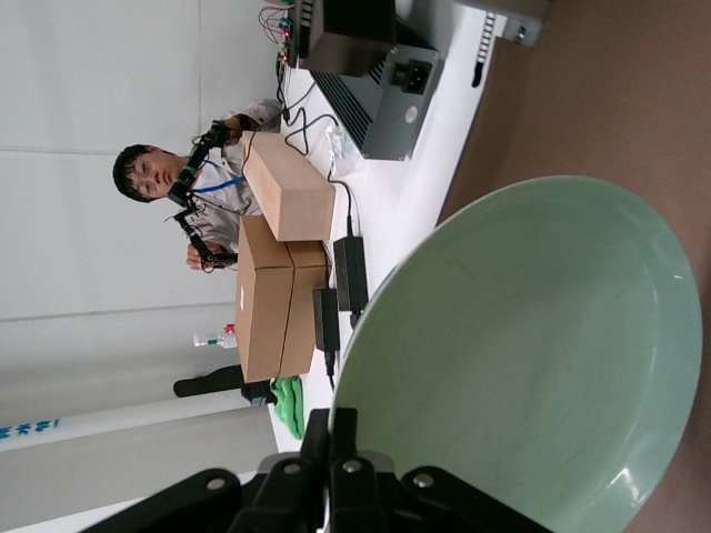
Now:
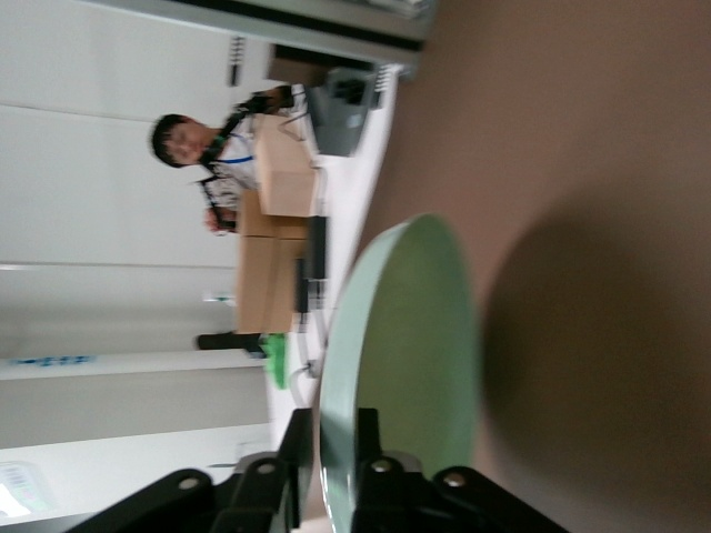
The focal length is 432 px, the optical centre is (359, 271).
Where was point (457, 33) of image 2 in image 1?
out of view
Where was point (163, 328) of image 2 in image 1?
[137, 378]
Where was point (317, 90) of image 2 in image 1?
[356, 81]
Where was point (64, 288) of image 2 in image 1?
[19, 346]
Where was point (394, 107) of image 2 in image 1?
[490, 85]
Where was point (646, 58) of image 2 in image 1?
out of view
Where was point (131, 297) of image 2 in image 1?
[98, 348]
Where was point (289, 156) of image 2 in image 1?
[297, 171]
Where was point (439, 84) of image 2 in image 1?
[602, 34]
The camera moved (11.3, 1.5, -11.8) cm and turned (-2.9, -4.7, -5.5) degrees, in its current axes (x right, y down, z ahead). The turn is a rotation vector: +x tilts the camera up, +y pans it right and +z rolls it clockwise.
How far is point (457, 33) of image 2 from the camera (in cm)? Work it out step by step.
Match in image 1: out of view, so can't triangulate
Depth ≈ 32.8 cm
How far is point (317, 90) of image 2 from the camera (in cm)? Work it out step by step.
Match in image 1: (356, 81)
Lens distortion: small
Without the rotation = (356, 81) rotated by (2.9, 4.7, 5.5) degrees = (412, 56)
Shift in x = 412 − 317 = 95 px
Pixels from centre = 412 − 359 = 53 px
Depth = (focal length × move right − pixels from centre × move ahead) ÷ shift = (432 × 11.3 − 53 × (-11.8)) ÷ 95 = (4881.6 − (-625.4)) ÷ 95 = 5507 ÷ 95 = 58.0 cm
